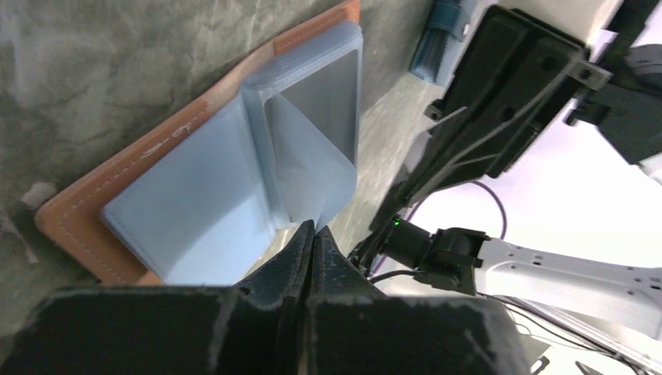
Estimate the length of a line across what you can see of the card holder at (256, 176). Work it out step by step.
Actual span ≈ 12.3 cm
Edges: (153, 271), (359, 85)
Apparent span = √((359 − 153)² + (271 − 85)²) = 278 px
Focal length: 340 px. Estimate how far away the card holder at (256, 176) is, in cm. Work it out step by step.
Distance from the camera = focal length × actual span / apparent span = 340 × 12.3 / 278 = 15.0 cm
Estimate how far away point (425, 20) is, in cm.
29.0
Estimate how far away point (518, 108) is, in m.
0.197
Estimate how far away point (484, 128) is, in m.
0.205
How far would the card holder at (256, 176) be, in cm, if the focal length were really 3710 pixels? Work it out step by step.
Distance from the camera = focal length × actual span / apparent span = 3710 × 12.3 / 278 = 164.1 cm
